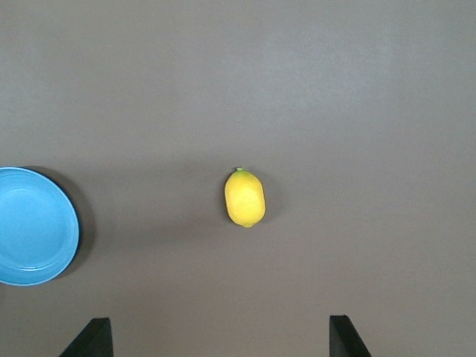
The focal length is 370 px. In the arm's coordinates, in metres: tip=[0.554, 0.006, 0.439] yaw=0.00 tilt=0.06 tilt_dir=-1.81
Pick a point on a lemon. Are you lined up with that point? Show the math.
Lemon: at (245, 199)
Spot straight below the gripper: (240, 179)
Gap right in the image ≈ 0.008 m
Gap up in the image ≈ -0.028 m
Image right, in the arm's axes = (cos(yaw), sin(yaw)) = (cos(0.00), sin(0.00)) = (1.000, 0.000)
Image up, in the arm's axes = (-sin(yaw), cos(yaw)) = (0.000, 1.000)
Move = gap right × image right + gap up × image up = 0.008 × (1.000, 0.000) + (-0.028) × (0.000, 1.000) = (0.008, -0.028) m
Target = tip + move = (0.554, 0.006) + (0.008, -0.028) = (0.562, -0.022) m
Length of the move = √(0.008² + (-0.028)²) = 0.029 m
Lined up (within 0.02 m)? 0.029 ≥ 0.02, so no
